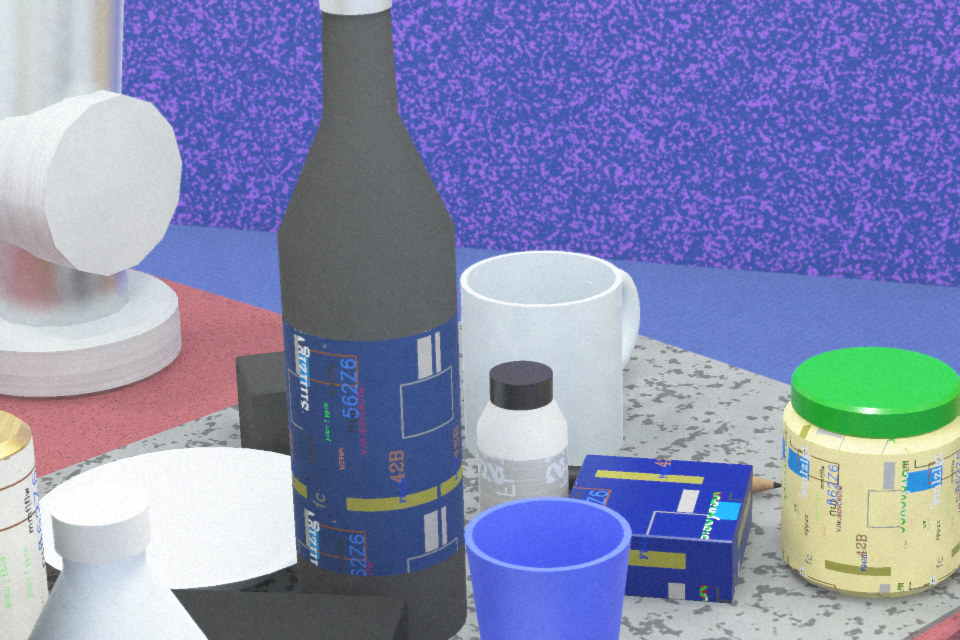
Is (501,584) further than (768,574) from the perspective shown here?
No

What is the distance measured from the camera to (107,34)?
133.3cm

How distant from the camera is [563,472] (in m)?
1.15

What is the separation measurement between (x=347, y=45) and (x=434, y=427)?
0.556ft

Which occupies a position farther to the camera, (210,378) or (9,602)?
(210,378)

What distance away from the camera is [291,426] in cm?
105.2

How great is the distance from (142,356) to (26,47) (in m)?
0.18

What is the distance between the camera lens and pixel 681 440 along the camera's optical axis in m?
1.27

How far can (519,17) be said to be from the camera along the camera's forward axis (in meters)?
3.53

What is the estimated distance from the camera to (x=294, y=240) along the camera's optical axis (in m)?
1.01

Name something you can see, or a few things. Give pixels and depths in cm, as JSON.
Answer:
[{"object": "mug", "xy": [552, 338], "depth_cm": 121.4}, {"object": "bottle", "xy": [521, 437], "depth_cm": 112.8}]

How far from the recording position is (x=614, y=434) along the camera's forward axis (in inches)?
49.44

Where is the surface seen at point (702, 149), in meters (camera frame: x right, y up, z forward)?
(0.324, 0.248, 3.514)

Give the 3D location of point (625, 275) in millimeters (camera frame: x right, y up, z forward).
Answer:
(78, 24, 1293)

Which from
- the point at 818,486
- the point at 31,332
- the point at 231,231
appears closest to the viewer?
the point at 818,486

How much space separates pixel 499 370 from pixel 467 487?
0.348 feet

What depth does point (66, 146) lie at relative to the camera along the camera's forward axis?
1304mm

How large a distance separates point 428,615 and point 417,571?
2.4cm
